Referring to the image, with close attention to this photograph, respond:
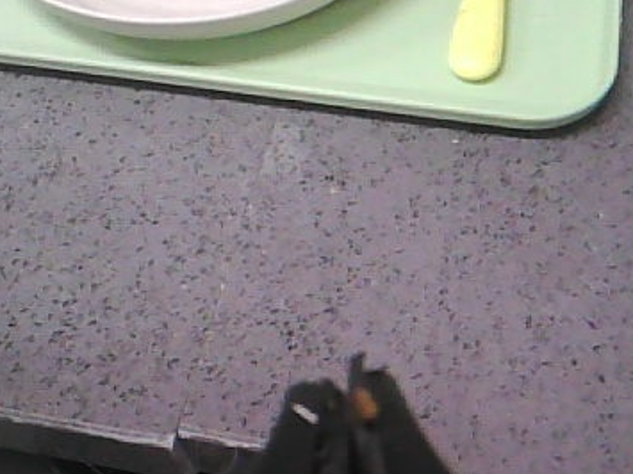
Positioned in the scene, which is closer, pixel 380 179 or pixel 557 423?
pixel 557 423

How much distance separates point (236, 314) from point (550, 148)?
14.0 centimetres

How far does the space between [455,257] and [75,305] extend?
14.1cm

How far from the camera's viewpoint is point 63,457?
322mm

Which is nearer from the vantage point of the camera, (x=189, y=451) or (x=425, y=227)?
(x=189, y=451)

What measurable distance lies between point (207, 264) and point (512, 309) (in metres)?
0.113

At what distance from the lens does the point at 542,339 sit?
0.997 feet

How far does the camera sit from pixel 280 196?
345mm

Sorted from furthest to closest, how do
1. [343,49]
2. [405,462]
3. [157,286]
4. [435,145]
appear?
[343,49] → [435,145] → [157,286] → [405,462]

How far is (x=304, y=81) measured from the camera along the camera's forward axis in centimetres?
37.3

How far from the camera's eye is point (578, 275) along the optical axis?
1.037ft

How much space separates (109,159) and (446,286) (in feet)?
0.485

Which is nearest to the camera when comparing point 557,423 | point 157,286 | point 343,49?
point 557,423

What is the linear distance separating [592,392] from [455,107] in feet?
0.398

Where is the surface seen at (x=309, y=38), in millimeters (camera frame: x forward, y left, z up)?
(387, 3, 88)

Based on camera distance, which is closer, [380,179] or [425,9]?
[380,179]

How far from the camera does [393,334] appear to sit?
1.014 ft

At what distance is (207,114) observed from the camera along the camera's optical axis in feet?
1.215

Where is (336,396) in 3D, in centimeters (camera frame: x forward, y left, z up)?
(11.0, -0.2, -2.0)

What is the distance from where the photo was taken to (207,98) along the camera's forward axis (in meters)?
0.375

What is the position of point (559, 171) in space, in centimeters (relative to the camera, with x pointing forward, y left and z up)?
(34.1, -9.5, 2.5)

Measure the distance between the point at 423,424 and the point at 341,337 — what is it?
0.137ft

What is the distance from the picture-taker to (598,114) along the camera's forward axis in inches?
13.96
